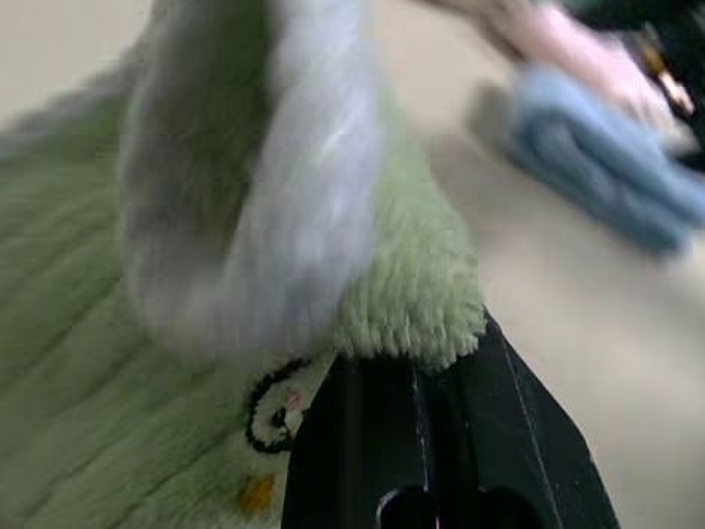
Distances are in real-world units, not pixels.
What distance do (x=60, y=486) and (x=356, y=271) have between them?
8.1cm

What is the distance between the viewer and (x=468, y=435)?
6.4 centimetres

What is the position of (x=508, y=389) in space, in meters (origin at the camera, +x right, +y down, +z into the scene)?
(0.018, 0.014, 0.068)

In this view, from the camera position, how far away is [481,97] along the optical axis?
44.3 cm

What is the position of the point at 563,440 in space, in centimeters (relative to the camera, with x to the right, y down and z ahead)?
(2.4, 2.0, 6.5)

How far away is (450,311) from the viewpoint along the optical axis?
0.069m

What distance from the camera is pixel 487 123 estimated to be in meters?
0.415

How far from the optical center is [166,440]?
0.362 feet

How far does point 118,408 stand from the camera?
112 millimetres

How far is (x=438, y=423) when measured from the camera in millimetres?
68

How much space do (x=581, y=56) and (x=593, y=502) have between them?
1.761 ft

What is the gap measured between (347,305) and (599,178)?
0.358m

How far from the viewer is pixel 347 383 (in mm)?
66

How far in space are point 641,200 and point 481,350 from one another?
0.362m

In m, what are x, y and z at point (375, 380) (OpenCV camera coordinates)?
(0.003, 0.013, 0.066)

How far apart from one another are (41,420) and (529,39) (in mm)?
539

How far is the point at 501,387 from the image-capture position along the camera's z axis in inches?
2.66

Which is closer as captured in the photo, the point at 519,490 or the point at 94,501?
the point at 519,490

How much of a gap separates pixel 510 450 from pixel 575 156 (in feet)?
1.153
